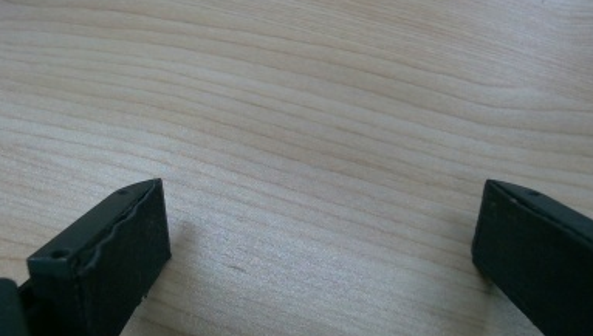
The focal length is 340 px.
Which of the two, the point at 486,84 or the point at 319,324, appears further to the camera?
the point at 486,84

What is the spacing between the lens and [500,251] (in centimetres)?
7.8

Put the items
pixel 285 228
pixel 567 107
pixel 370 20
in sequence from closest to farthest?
1. pixel 285 228
2. pixel 567 107
3. pixel 370 20

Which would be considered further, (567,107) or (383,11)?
(383,11)

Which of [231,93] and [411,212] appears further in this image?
[231,93]

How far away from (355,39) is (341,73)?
0.065 feet

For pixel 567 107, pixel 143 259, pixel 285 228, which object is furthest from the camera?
pixel 567 107

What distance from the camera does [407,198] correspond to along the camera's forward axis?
0.342 feet

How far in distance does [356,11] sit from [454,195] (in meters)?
0.089

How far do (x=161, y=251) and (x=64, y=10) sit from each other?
12.7 cm

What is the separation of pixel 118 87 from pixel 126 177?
0.129 ft

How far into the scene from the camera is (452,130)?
0.382 ft

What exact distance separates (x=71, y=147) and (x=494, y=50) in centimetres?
16.2

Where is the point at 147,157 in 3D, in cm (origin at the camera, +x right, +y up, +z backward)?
(-4.9, 0.4, -11.1)

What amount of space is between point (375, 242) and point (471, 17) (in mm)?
110

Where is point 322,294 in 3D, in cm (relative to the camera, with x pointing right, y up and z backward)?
(0.7, -3.4, -9.1)

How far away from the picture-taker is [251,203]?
0.339ft

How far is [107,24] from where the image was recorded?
14.1 centimetres

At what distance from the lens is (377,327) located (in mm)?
87

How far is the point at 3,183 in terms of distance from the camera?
10.5cm

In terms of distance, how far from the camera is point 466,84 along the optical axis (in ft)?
0.415

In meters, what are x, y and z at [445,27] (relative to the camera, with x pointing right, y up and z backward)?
(0.062, 0.059, -0.141)

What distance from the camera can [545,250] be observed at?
0.066m
